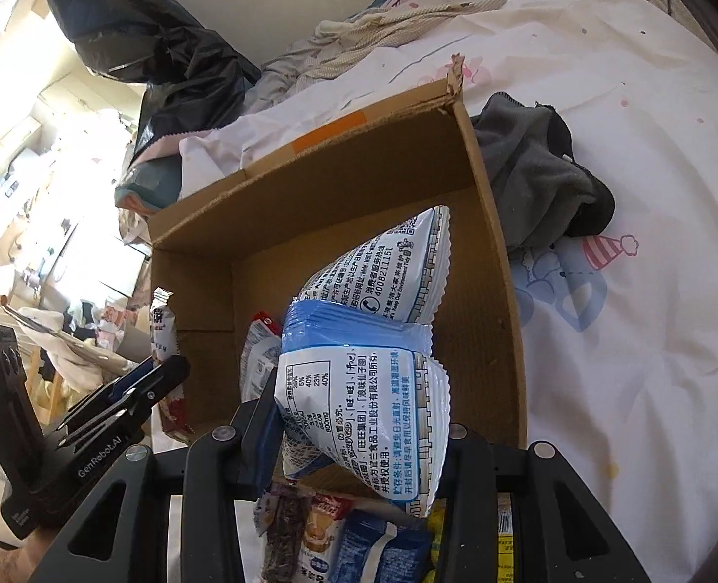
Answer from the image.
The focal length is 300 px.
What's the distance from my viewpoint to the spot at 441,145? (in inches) I'd say 6.0 in.
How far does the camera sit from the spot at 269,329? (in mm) Roughly 259 mm from the viewpoint.
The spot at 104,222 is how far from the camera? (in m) Roughly 1.983 m.
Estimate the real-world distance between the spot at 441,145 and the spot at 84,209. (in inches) Looks like 119.0 in.
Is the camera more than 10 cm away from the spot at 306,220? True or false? True
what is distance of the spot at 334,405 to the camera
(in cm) About 7.7 cm from the camera.
